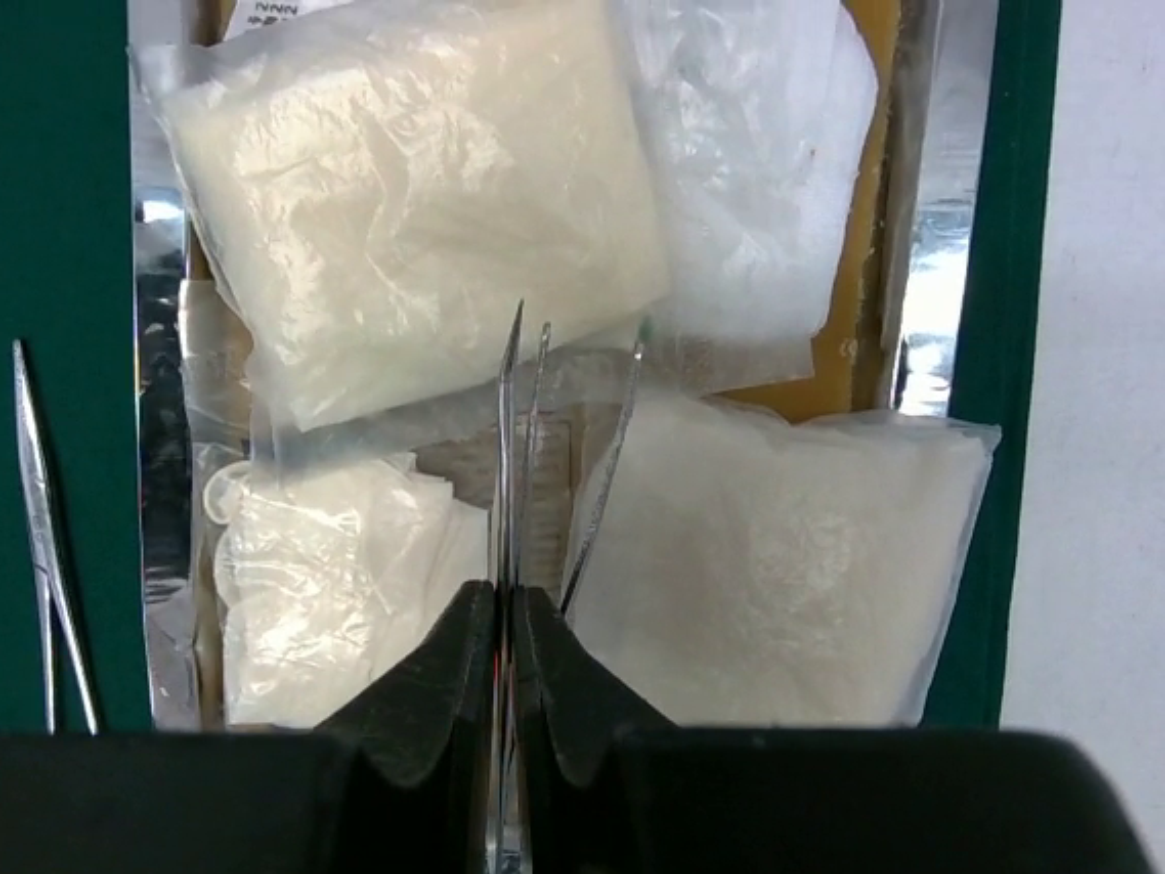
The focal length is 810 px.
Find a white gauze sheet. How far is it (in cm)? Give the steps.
Position in the image: (770, 582)
Edges: (593, 553), (954, 584)
Span in pixels = sqrt((954 - 593)^2 + (584 - 553)^2) = 362 px
Real span ≈ 8.1 cm
Depth = focal length * real span / span in pixels = 810 * 8.1 / 362 = 18.1 cm
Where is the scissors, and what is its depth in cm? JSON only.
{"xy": [52, 584], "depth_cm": 20.6}
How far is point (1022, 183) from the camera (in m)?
0.196
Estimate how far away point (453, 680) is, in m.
0.096
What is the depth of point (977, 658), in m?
0.217
